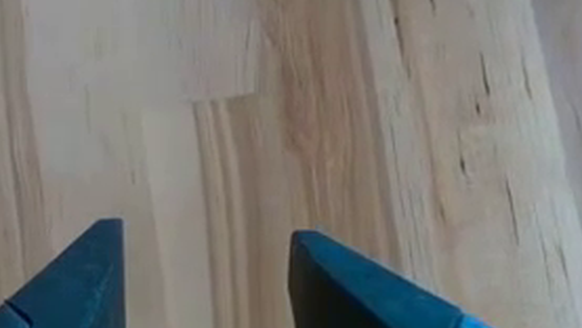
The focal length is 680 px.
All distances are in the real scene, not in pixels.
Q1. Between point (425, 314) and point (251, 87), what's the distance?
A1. Roughly 15.4cm.

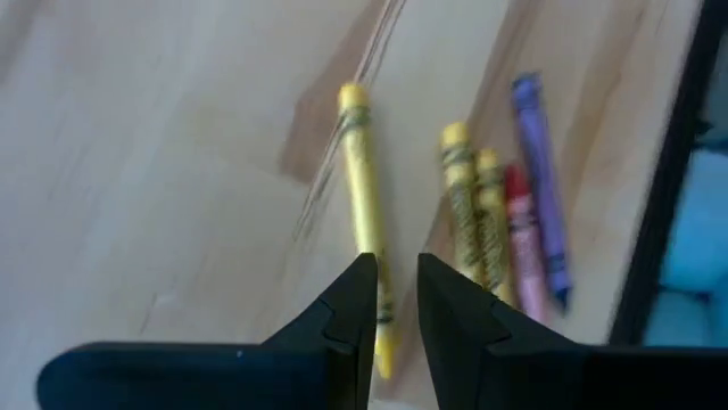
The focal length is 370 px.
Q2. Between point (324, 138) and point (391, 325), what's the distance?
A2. Roughly 6.5cm.

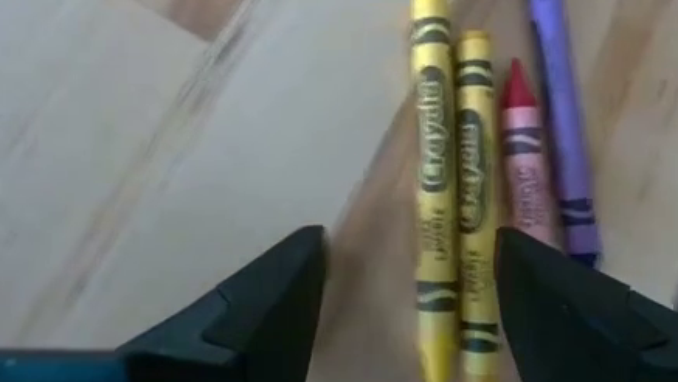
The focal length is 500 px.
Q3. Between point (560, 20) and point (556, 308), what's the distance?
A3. Roughly 8.1cm.

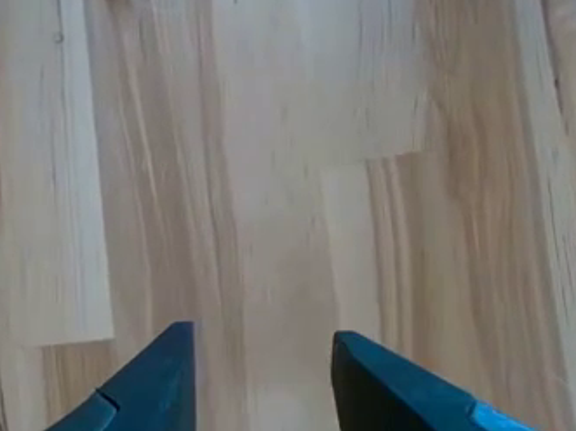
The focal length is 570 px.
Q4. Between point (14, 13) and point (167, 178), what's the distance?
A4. Roughly 10.2cm.

